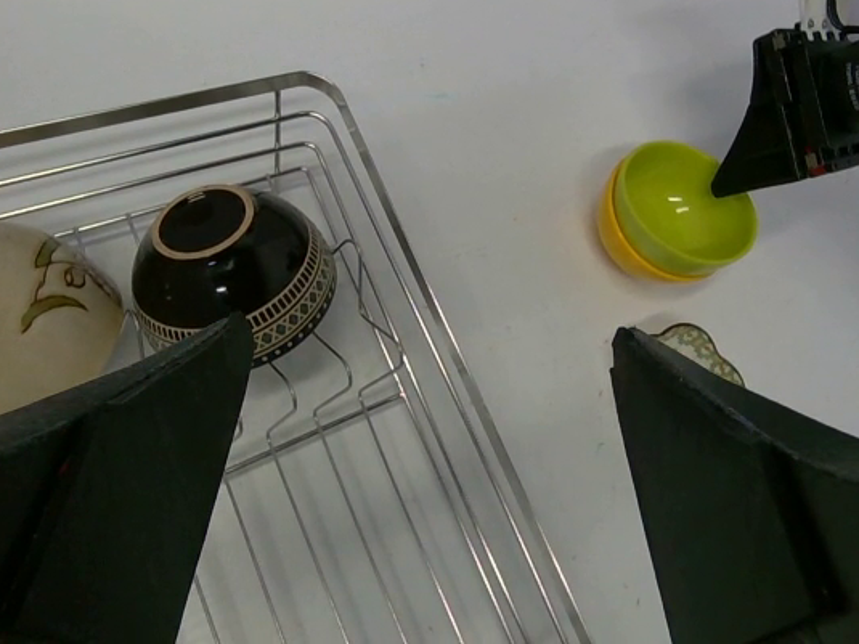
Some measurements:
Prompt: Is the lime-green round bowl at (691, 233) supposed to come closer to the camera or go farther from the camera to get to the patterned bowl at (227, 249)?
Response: Closer.

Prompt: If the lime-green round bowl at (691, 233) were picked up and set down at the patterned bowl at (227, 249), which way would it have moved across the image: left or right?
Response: Left.

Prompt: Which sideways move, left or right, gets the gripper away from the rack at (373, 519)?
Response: Right.

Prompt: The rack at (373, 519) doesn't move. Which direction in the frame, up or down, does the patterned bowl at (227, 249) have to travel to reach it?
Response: Down.

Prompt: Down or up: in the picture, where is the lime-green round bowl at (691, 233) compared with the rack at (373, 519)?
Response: Up.

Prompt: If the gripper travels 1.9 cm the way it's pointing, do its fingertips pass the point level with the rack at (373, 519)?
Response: No.

